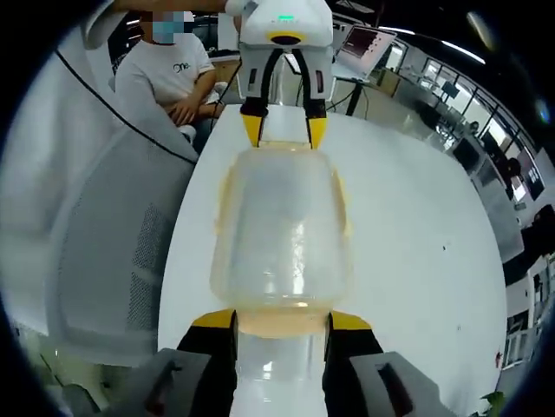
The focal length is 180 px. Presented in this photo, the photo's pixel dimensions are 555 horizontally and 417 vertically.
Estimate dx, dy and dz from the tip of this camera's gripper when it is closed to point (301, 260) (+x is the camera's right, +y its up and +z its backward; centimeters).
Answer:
(1.1, 1.8, -4.8)

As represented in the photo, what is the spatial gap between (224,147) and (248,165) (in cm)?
22.5

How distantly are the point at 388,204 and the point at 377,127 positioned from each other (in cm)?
38.0

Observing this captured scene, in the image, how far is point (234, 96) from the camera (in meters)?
0.698

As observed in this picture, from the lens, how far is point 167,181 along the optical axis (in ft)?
0.998

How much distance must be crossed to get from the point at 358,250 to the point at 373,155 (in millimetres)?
297

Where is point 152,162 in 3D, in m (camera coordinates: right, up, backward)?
(-0.232, 0.111, -0.265)

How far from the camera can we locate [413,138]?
0.554 m

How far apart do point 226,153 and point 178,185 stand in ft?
0.422

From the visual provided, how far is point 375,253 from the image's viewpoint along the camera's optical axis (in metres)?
0.290

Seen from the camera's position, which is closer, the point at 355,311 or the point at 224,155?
the point at 355,311

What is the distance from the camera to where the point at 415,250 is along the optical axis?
30.0 centimetres

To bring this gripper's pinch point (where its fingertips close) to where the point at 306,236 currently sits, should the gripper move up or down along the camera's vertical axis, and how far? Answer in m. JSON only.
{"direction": "up", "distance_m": 0.040}

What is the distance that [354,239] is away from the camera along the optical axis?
30.0 centimetres

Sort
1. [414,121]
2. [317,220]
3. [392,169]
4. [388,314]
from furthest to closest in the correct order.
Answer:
[414,121] > [392,169] > [388,314] > [317,220]

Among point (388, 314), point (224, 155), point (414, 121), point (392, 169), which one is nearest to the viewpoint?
point (388, 314)

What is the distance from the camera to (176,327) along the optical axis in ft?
0.666

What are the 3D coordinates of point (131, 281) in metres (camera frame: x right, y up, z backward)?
(-0.225, -0.091, -0.202)

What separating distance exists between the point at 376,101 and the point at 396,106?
0.743 metres

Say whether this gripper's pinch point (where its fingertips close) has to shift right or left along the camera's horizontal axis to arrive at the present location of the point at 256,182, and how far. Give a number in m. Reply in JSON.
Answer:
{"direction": "left", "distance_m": 0.037}

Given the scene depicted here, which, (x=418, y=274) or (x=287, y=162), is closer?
(x=287, y=162)

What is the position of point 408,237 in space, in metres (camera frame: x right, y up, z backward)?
(0.271, -0.032, -0.313)

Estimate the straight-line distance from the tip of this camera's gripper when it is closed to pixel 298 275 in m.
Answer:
0.041

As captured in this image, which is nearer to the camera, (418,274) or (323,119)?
(323,119)

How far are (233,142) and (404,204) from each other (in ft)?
1.416

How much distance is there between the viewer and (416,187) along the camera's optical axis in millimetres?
396

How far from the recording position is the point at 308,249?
0.181m
